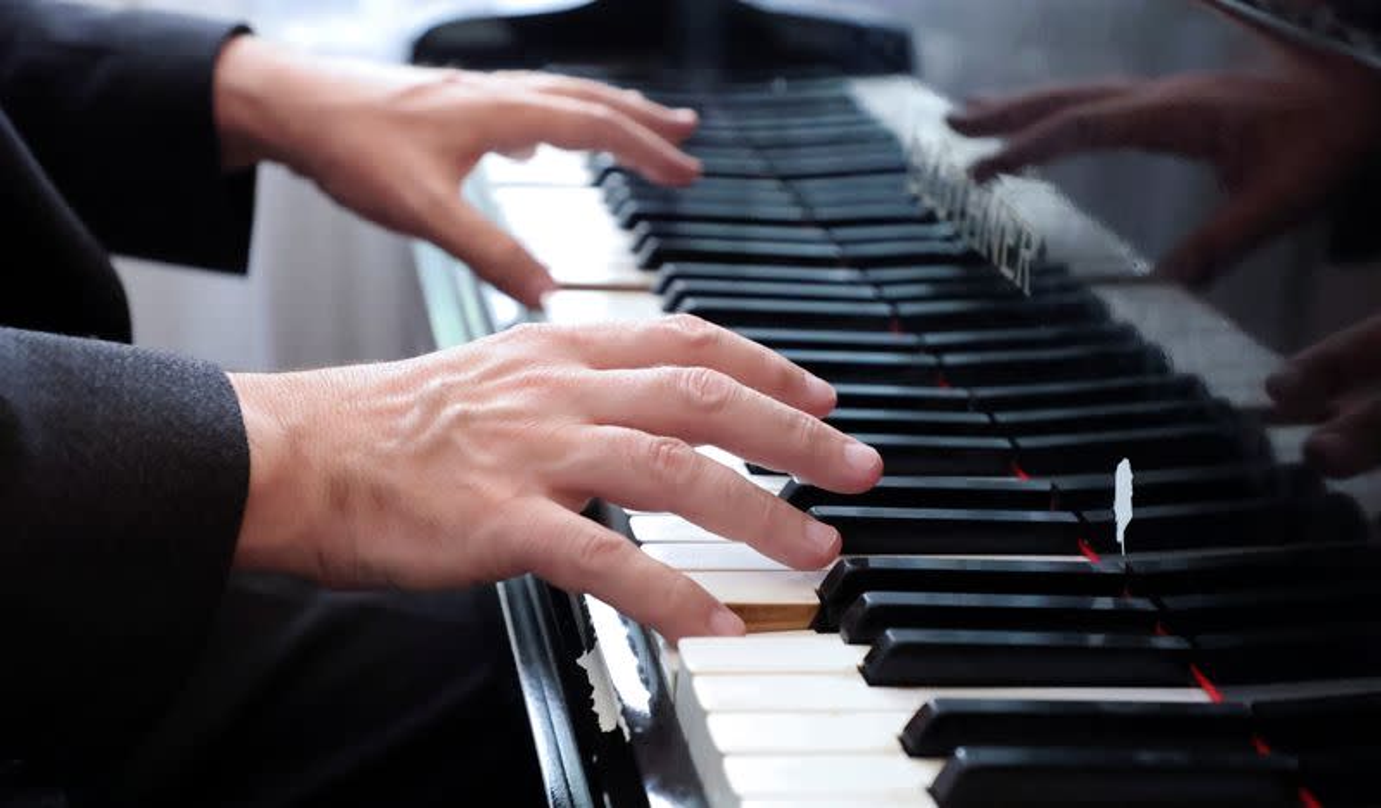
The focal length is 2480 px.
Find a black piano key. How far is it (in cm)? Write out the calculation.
Pixel: (1074, 724)
Endpoints: (901, 731), (1254, 727)
Size in pixels = sqrt((1254 - 901)**2 + (731 - 727)**2) = 353 px
Real size ~ 9.3 cm
Distance = focal length * real size / size in pixels = 2480 * 9.3 / 353 = 65.3 cm
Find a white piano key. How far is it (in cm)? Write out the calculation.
Pixel: (886, 700)
Endpoints: (679, 684), (1207, 700)
Size in pixels = sqrt((1207 - 679)**2 + (700 - 684)**2) = 528 px
Real size ~ 14.2 cm
Distance = focal length * real size / size in pixels = 2480 * 14.2 / 528 = 66.7 cm
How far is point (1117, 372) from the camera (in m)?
0.77
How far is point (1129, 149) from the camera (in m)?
0.77
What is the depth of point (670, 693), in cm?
68.7
